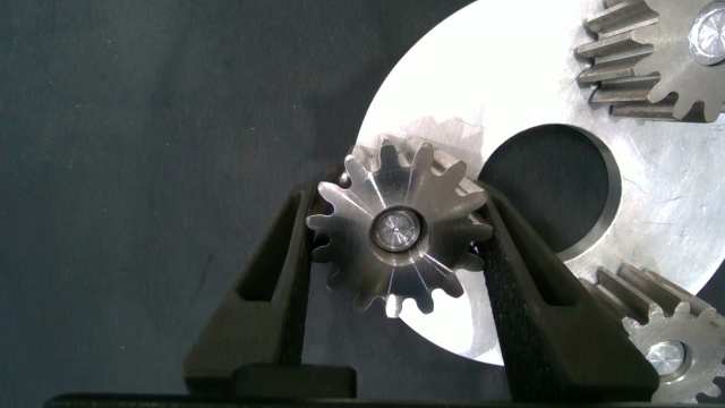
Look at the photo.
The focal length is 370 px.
what is distance between the round plate seen at column 668, row 193 and the larger gear seen at column 397, row 236
I need it in cm.
9.7cm

which of the round plate seen at column 668, row 193 and the larger gear seen at column 397, row 236 does the camera see from farther away
The round plate

For the spot at pixel column 406, row 196 and the spot at pixel column 342, row 78, which is farther from the camera?
The spot at pixel column 342, row 78

Estimate how far from the lens the spot at pixel column 129, row 280 is. I need it in cm.
14.3cm

